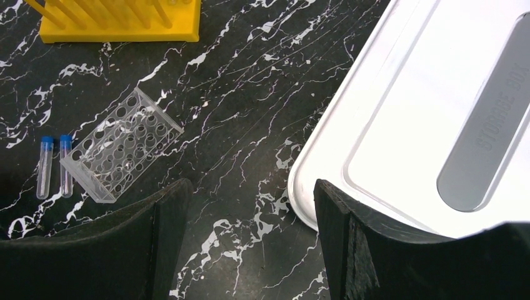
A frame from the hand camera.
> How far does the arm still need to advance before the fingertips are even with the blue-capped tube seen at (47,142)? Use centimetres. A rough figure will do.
About 17 centimetres.
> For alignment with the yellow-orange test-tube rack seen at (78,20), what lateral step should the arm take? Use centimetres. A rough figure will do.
From here, 25 centimetres to the left.
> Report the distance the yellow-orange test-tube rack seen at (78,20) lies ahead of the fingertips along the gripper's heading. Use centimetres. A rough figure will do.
Approximately 31 centimetres.
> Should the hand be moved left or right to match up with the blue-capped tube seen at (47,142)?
Easy: left.
